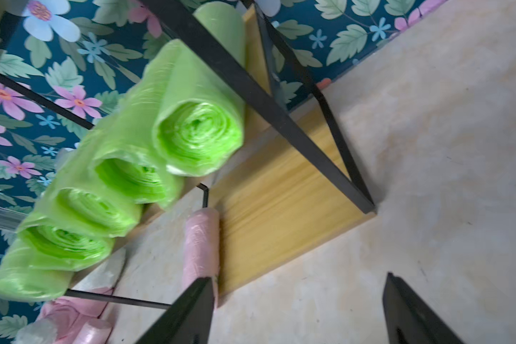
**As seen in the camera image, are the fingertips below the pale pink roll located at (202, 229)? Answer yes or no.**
Yes.

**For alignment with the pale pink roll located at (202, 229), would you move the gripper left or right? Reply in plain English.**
Relative to the gripper, the pale pink roll located at (202, 229) is on the left.

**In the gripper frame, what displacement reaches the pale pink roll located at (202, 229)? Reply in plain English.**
In the end effector's own frame, reaching the pale pink roll located at (202, 229) takes a move of 5.2 inches to the left, 6.4 inches down and 8.1 inches forward.

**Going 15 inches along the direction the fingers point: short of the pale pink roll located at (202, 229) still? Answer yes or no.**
no

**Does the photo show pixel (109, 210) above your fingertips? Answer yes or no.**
Yes.

